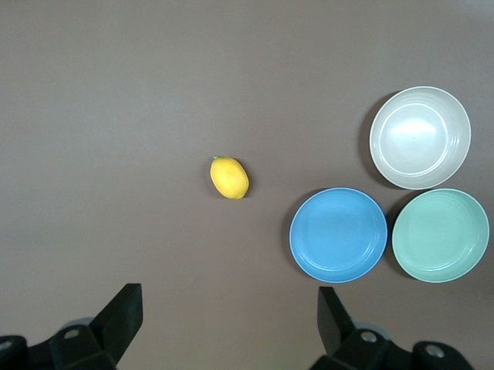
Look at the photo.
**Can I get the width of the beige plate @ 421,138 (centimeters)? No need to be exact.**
approx. 20 cm

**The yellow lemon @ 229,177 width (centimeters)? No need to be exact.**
approx. 7 cm

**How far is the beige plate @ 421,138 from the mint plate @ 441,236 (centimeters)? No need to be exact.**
approx. 21 cm

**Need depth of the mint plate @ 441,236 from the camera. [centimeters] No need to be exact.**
approx. 62 cm

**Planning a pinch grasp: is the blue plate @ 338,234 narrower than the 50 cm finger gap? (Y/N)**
Y

